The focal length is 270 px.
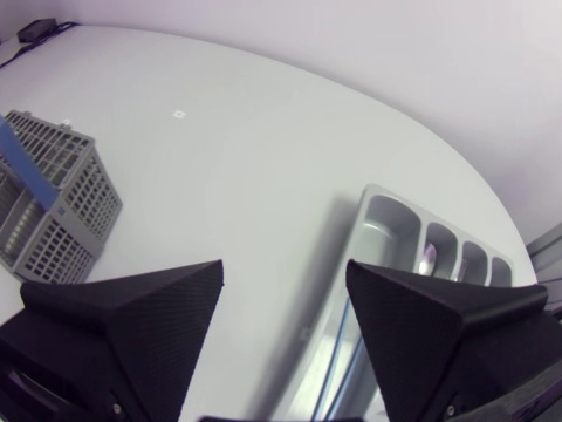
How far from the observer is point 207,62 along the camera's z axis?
1.607 ft

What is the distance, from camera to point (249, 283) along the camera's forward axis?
287 millimetres

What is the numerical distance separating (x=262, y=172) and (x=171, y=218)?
13.8 cm

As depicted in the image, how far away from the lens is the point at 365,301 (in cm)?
9.4

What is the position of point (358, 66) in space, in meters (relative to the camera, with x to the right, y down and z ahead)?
(0.166, -0.308, 0.492)

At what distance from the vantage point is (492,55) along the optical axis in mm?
329

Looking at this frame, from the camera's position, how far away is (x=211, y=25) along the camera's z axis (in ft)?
1.707

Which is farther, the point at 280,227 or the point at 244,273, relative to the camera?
the point at 280,227

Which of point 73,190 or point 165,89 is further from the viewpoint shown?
point 165,89

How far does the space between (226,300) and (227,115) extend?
292 millimetres

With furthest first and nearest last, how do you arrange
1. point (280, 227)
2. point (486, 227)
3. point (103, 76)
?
point (103, 76)
point (486, 227)
point (280, 227)

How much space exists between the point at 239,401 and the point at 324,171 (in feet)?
1.053

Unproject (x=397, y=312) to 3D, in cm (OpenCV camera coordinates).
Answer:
(3.5, 3.1, 7.1)

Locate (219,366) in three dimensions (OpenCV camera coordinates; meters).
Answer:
(-0.063, 0.160, 0.235)

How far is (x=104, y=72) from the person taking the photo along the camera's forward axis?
43.7cm

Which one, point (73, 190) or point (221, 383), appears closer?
point (73, 190)

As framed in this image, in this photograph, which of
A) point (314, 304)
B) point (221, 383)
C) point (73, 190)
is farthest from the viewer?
point (314, 304)

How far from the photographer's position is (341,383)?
0.239m

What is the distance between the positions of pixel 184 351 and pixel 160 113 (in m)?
0.419

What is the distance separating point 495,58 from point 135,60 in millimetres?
776

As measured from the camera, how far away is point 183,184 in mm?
335

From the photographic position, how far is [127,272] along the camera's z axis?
26.4 cm

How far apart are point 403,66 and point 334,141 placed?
0.247 metres
